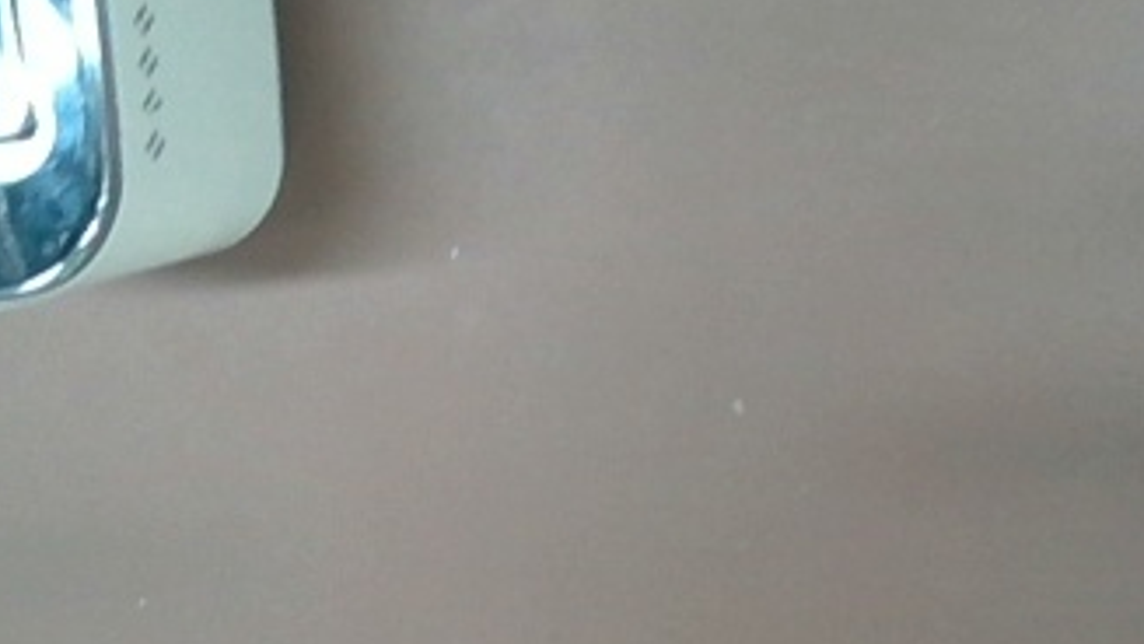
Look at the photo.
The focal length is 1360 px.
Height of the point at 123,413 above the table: 0 in
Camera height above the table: 23 in
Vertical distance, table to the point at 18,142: 7 in
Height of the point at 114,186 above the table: 7 in
